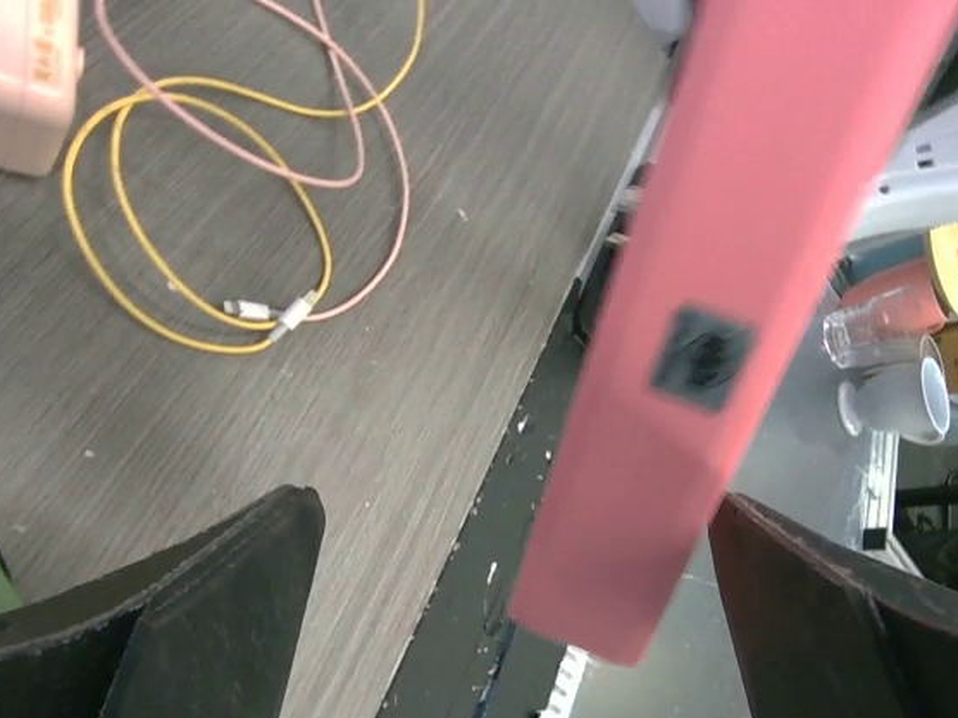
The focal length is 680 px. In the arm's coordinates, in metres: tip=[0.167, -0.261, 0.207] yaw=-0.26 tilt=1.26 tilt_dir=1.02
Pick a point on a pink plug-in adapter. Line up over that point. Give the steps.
Pink plug-in adapter: at (28, 38)
Going straight down, the gripper lands at: (513, 499)
Offset right in the image ≈ -0.098 m
Offset up in the image ≈ 0.156 m
Image right, in the arm's axes = (cos(yaw), sin(yaw)) = (cos(-0.26), sin(-0.26)) = (0.966, -0.257)
Image up, in the arm's axes = (-sin(yaw), cos(yaw)) = (0.257, 0.966)
Move = offset right × image right + offset up × image up = -0.098 × (0.966, -0.257) + 0.156 × (0.257, 0.966) = (-0.055, 0.176) m
New position = tip + move = (0.167, -0.261) + (-0.055, 0.176) = (0.112, -0.085) m
Distance to move = √((-0.055)² + 0.176²) = 0.184 m
Lined up to begin with (within 0.02 m)? 0.184 ≥ 0.02, so no
